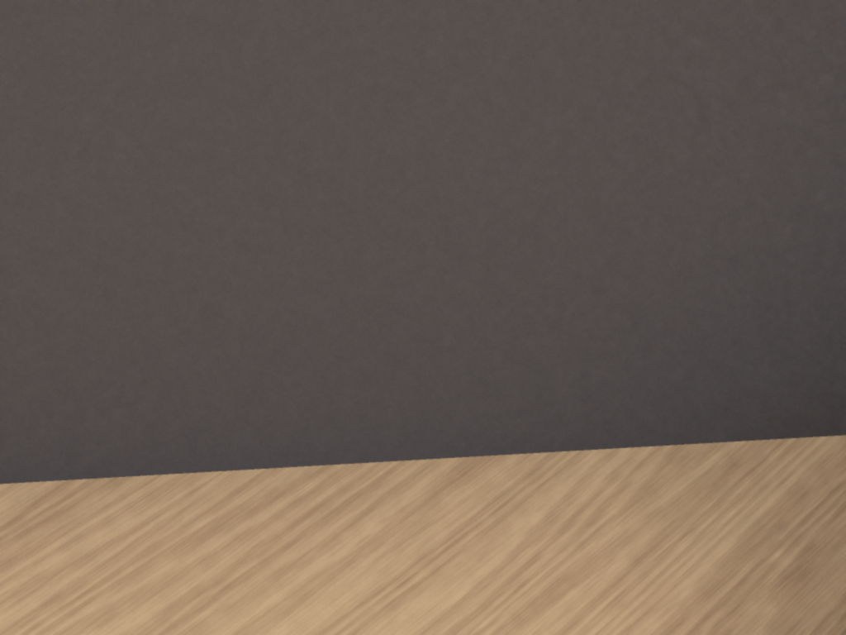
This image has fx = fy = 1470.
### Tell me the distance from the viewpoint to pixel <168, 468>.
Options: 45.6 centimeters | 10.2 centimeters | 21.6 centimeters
45.6 centimeters

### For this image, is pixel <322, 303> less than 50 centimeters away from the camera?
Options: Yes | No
Yes

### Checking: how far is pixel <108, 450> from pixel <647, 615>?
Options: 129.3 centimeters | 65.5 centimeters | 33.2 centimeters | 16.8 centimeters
16.8 centimeters

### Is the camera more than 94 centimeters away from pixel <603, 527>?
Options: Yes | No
No

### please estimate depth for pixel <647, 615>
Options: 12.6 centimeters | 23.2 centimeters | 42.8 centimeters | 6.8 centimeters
42.8 centimeters

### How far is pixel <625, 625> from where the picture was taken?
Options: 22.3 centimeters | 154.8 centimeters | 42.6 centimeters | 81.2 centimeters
42.6 centimeters

